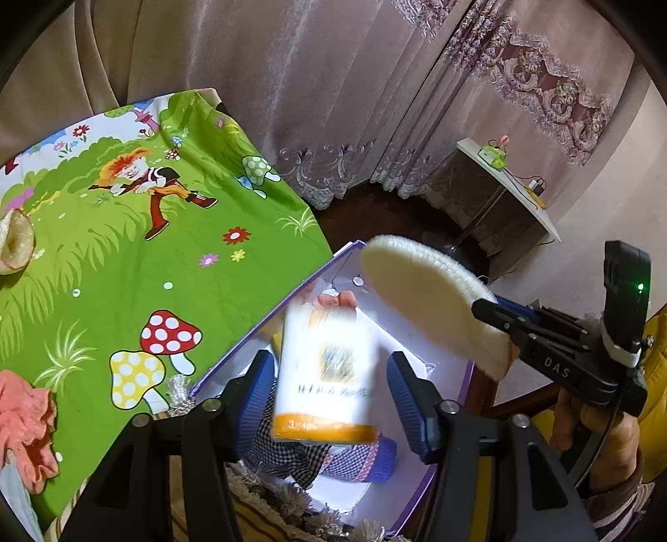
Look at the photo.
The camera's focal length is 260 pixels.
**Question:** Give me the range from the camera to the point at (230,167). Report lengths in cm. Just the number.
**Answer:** 36

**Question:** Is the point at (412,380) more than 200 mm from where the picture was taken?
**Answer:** Nope.

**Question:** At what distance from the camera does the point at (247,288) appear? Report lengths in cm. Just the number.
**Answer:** 27

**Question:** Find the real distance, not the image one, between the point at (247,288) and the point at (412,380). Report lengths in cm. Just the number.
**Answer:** 22

